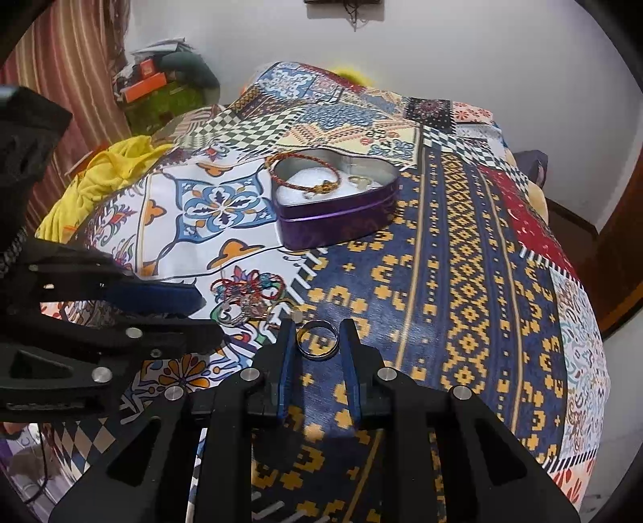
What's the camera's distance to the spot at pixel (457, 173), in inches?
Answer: Its depth is about 8.6 in.
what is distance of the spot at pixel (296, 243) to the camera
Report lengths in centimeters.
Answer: It's about 16.6 cm away.
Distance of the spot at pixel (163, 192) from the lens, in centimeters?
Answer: I'd say 19.8 cm.
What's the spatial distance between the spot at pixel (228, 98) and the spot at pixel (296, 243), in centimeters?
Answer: Looks like 179.5 cm.
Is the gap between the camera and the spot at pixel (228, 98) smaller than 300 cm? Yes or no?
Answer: Yes.
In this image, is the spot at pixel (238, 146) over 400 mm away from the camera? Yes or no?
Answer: No.
